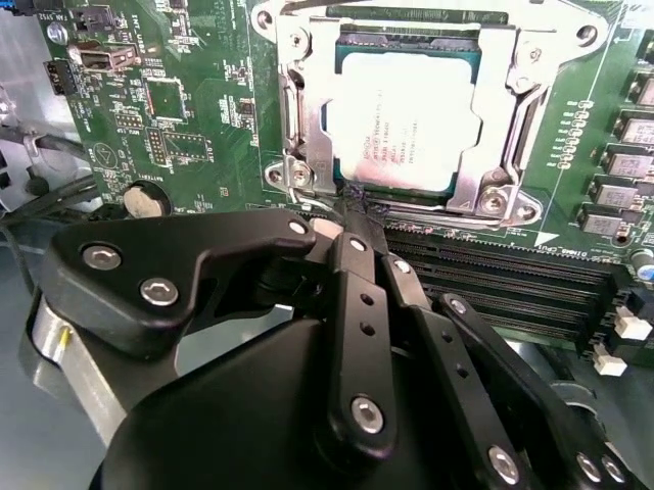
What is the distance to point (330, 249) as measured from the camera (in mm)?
121

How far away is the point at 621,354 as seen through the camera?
5.63 inches

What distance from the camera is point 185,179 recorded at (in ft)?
0.583

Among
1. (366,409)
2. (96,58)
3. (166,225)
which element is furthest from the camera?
(96,58)

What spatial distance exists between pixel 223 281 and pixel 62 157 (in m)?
0.178

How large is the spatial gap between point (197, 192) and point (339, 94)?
0.083 metres

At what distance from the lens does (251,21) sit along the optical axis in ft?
0.433

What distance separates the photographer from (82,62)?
144mm

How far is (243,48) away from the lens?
138 mm

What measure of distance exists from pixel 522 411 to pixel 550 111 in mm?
87

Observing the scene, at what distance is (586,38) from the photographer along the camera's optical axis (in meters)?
0.108

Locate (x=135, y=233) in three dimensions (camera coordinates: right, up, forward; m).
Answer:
(-0.038, 0.002, 0.081)

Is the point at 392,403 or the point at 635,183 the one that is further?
the point at 635,183

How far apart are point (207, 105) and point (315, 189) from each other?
52 mm

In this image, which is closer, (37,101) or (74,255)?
(74,255)

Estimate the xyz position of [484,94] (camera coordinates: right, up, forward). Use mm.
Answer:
(47, 44, 118)

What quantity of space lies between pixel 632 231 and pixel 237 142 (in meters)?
0.144

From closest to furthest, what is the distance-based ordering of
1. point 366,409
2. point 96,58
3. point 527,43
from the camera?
point 366,409
point 527,43
point 96,58

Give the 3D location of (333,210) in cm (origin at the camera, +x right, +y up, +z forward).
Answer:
(0.3, 1.2, 15.7)

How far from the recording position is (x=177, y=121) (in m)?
0.162

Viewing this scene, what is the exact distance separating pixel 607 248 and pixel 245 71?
14.1 cm

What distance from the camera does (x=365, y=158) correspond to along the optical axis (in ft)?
0.457

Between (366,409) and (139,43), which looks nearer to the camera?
(366,409)
